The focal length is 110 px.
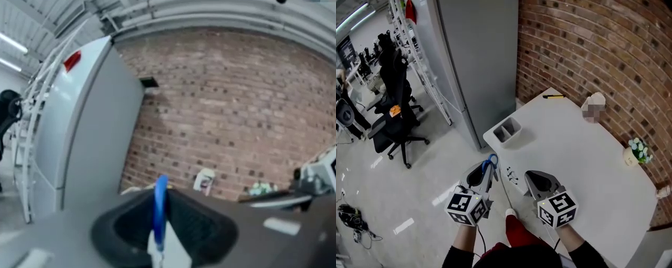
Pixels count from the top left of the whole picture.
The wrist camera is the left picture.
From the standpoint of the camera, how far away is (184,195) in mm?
88

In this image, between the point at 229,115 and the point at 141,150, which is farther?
the point at 141,150

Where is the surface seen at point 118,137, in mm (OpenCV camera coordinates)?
(-345, 27, 751)

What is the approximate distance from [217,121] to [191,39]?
39.02 inches

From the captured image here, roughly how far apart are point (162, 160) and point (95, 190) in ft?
1.691

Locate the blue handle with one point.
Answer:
(160, 211)

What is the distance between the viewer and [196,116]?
855 mm

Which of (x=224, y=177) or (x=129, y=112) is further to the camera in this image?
(x=129, y=112)

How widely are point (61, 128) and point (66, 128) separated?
47 mm

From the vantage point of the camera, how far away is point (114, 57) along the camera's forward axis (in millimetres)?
551

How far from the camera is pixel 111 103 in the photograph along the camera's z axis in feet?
2.055

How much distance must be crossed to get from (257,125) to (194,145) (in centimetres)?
48.9

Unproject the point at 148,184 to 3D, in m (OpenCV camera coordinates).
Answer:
(-0.154, 0.408, 0.845)

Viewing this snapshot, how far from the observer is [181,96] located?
3.025ft

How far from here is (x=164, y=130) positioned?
90.3 centimetres

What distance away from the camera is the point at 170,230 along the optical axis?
299mm

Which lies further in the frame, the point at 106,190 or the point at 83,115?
the point at 106,190

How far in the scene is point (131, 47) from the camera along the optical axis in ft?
4.236
